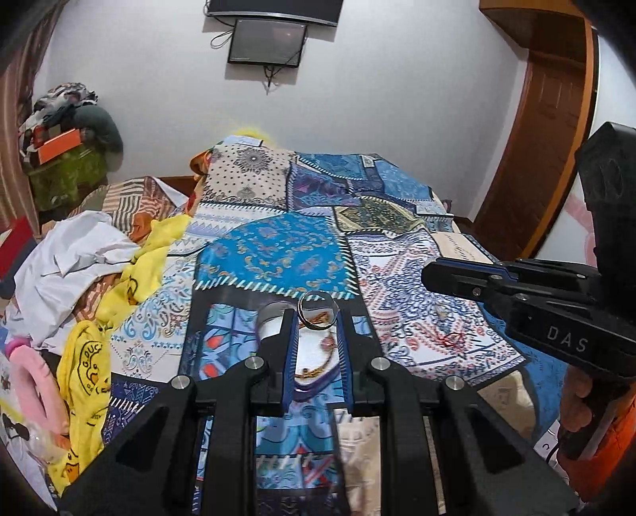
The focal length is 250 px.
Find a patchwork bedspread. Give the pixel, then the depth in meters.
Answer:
[278,254], 0.356 meters

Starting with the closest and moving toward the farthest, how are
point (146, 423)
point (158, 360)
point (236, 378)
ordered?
point (146, 423) < point (236, 378) < point (158, 360)

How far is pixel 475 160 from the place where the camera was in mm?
1715

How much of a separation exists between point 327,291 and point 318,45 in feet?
4.693

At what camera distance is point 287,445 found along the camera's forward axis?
157 millimetres

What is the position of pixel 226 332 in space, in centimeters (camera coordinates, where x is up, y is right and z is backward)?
(-8.2, -9.7, -23.8)

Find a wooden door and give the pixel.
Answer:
(549, 119)

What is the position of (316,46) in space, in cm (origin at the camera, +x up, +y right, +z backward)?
(119.8, -1.1, -101.5)

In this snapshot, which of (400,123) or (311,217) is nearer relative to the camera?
(311,217)

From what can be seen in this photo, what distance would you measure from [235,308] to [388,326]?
17.6 cm

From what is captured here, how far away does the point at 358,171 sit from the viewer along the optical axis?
0.842 m

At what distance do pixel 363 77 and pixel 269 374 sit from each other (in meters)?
1.611

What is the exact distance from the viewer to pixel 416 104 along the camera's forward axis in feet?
4.405

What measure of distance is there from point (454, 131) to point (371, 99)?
0.758 m

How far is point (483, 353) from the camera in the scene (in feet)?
0.698

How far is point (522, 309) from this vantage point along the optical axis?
7.1 centimetres

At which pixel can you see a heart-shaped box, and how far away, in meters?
(267, 312), 0.244 meters

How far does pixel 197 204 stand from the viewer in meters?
0.557

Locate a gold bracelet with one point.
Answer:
[318, 363]

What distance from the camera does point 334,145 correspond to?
4.812 ft

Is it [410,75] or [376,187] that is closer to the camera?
[376,187]

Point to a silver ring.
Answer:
[315, 314]
